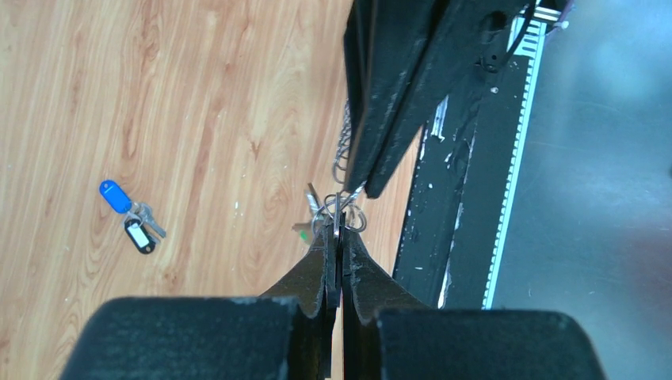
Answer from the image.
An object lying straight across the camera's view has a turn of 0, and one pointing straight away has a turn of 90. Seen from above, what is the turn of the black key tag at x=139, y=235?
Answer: 59 deg.
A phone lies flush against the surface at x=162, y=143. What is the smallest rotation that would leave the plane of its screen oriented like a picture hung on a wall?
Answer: 90 deg.
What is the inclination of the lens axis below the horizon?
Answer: 88 deg.
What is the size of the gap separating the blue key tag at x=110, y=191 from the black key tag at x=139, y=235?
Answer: 1 centimetre.
